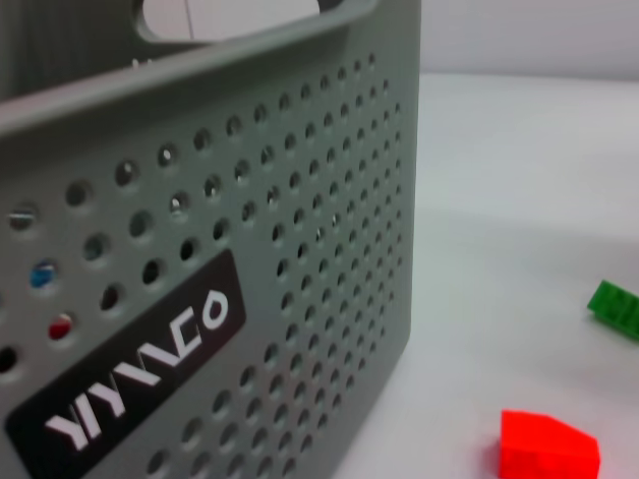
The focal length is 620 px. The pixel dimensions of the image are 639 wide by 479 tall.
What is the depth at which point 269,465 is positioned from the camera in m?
0.170

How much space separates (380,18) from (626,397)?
181mm

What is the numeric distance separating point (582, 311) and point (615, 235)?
0.090 meters

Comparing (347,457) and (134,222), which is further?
(347,457)

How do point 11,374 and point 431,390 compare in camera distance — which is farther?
point 431,390

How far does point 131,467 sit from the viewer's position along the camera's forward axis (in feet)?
0.405

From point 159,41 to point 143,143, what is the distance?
23.9 centimetres

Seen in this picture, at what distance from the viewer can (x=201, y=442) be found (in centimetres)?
14.2

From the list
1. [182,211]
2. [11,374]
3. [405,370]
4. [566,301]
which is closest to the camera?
[11,374]

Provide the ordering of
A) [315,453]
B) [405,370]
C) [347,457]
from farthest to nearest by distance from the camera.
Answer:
[405,370]
[347,457]
[315,453]

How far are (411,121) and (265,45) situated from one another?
0.369ft

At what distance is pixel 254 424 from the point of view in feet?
0.526

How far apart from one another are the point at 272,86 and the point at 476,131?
1.517 ft

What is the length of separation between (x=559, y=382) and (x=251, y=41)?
0.207 metres

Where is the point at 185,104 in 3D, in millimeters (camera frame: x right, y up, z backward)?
(-26, 26, -119)

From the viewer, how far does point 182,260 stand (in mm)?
126

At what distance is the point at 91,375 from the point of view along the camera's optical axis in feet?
0.364

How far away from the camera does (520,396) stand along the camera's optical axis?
25.9cm

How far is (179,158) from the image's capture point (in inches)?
4.75

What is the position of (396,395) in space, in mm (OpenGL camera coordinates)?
(33, -66, -264)

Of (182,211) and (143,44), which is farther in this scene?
(143,44)

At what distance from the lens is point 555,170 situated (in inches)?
18.75

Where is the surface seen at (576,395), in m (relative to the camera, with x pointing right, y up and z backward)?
(0.105, -0.064, -0.258)
